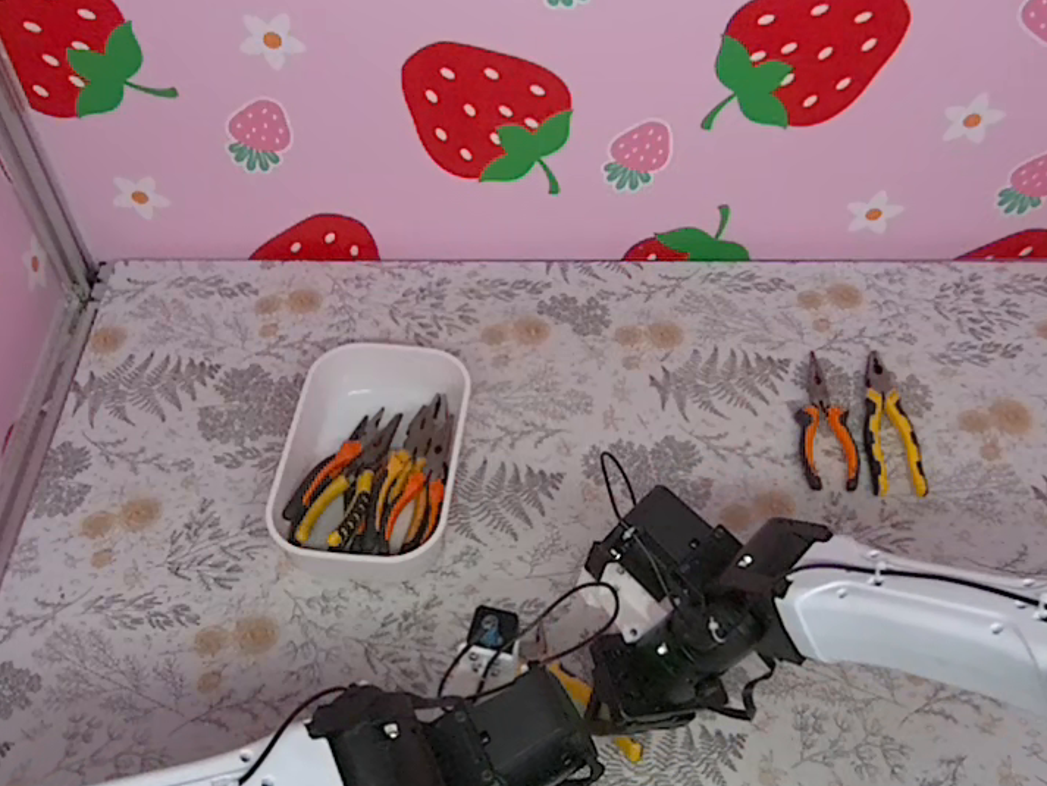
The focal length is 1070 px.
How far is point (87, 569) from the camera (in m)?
0.99
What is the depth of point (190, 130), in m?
1.13
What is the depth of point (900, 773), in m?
0.87
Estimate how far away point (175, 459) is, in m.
1.07
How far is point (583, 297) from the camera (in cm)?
121.3
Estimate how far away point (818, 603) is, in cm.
61.1
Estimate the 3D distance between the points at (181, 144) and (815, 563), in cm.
81.8
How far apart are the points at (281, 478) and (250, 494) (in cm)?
8.2
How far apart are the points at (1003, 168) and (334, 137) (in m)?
0.73
